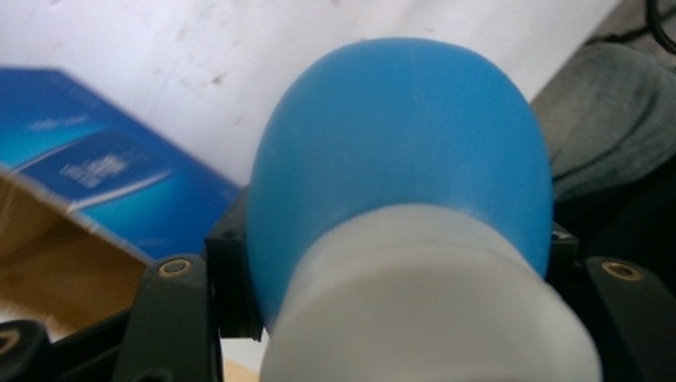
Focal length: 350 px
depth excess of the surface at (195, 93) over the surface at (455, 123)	25.9 cm.
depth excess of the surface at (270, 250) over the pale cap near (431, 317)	3.3 cm.
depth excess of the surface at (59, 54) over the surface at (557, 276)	23.7 cm.
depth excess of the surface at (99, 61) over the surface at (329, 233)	25.6 cm.
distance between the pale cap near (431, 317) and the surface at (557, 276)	5.7 cm.
